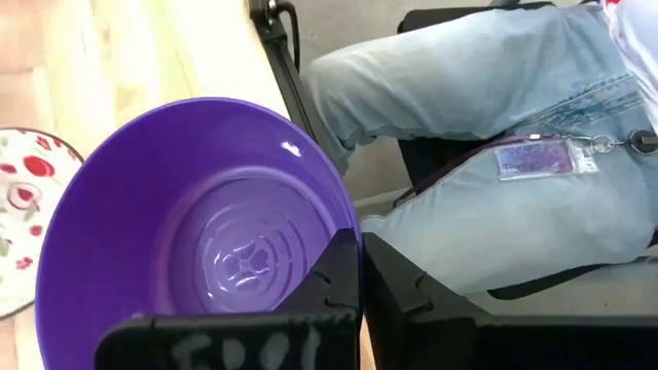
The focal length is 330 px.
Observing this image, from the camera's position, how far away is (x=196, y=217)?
0.150 metres

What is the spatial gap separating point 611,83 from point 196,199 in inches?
20.44

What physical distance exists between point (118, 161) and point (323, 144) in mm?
174

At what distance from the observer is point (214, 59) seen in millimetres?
299

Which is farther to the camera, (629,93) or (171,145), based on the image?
(629,93)

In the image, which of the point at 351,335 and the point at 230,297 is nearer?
the point at 351,335

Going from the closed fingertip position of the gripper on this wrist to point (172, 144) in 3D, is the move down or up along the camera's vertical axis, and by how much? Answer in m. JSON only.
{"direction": "up", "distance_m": 0.037}

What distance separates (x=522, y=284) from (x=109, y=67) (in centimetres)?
57.3

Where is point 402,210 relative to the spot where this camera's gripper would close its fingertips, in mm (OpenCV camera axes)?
(94, 13, 383)

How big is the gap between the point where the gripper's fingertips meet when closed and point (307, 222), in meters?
0.038

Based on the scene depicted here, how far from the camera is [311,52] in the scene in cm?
117.4

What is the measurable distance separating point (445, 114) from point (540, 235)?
219 millimetres

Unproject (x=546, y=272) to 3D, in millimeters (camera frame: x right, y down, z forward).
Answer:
(278, 109, 428)

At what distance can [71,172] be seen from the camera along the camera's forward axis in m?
0.232

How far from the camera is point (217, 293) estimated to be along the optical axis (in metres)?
0.146

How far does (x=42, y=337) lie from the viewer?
11.3 cm

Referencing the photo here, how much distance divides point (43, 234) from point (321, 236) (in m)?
0.239

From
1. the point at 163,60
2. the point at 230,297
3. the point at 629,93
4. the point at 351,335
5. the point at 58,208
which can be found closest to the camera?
the point at 351,335

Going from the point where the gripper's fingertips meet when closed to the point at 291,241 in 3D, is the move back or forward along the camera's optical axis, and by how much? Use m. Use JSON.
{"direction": "forward", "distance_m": 0.032}

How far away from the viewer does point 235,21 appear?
12.24 inches

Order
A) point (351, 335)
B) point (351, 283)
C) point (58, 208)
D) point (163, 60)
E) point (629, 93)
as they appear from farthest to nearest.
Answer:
point (629, 93), point (163, 60), point (58, 208), point (351, 283), point (351, 335)

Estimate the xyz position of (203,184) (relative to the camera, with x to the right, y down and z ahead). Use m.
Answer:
(-0.057, -0.002, 0.147)

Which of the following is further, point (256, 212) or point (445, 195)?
point (445, 195)

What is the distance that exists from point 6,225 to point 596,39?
2.249 feet

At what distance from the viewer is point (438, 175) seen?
22.28 inches

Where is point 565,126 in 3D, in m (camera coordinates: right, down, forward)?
(0.317, -0.084, 0.447)

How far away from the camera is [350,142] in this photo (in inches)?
21.52
